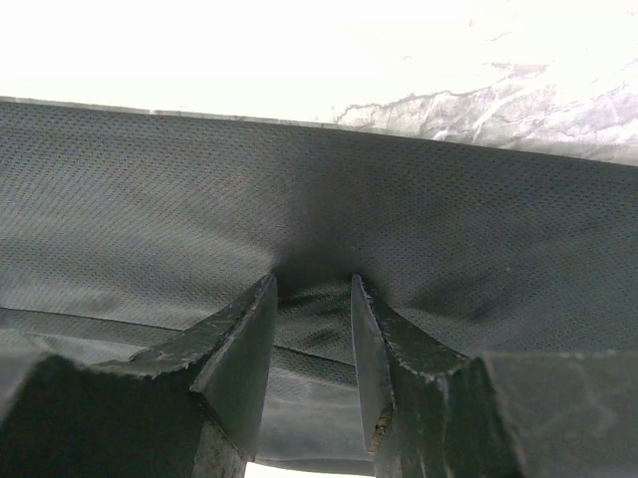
Q1. Find the real distance, not the image one, between the point at (209, 107) and the point at (593, 67).
A1. 10.2cm.

Q2. How far back from the lens is the point at (593, 67)?
A2. 9.6cm.

Q3. Distance from camera to the point at (114, 77): does it exceed 20cm?
A3. No.

Q4. For this photo, is the point at (410, 268) or the point at (209, 107) closer to the camera?
A4. The point at (209, 107).

Q5. the depth at the point at (81, 21)?
A5. 10.3cm.

Q6. Depth comparison between the point at (148, 300) and the point at (515, 117): which is farther?
A6. The point at (148, 300).

